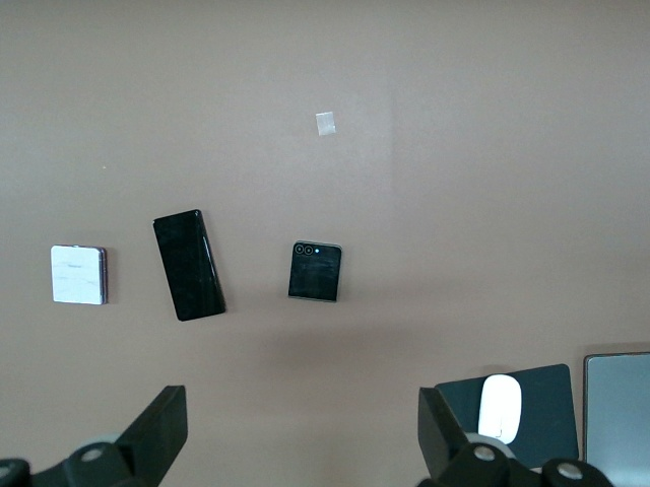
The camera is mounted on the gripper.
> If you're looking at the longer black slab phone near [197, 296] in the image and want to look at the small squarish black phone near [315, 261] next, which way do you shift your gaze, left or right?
right
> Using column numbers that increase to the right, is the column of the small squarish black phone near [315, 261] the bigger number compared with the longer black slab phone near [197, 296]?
yes
